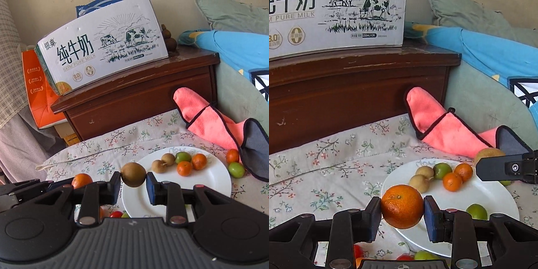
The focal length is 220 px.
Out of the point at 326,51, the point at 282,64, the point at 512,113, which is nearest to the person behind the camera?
the point at 282,64

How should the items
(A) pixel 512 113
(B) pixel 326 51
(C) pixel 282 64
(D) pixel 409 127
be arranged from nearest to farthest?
(C) pixel 282 64 < (B) pixel 326 51 < (A) pixel 512 113 < (D) pixel 409 127

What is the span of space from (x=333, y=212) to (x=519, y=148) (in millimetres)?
358

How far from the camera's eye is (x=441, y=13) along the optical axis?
0.666 metres

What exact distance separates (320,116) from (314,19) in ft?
0.578

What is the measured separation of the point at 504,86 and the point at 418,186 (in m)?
0.273

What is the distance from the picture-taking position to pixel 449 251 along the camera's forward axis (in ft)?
0.685

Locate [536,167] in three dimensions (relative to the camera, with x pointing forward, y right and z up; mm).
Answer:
(110, 80, -18)

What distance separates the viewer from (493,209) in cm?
29.1

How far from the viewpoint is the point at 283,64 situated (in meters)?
0.274

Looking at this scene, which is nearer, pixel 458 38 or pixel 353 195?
pixel 353 195

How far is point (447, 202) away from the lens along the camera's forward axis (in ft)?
0.982

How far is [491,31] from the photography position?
0.823 metres

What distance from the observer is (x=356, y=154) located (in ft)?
1.274

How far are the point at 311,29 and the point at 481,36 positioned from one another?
35.3 centimetres

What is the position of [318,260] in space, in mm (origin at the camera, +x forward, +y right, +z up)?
(201, -97, -141)

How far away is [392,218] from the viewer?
131 mm

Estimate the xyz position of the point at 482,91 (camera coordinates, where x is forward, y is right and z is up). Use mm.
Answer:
(451, 175, 97)

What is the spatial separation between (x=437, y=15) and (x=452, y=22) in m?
0.059

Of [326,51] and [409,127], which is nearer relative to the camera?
[326,51]

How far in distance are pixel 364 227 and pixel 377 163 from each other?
0.278m

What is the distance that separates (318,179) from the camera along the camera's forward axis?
1.058 feet

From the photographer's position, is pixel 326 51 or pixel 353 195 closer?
pixel 353 195
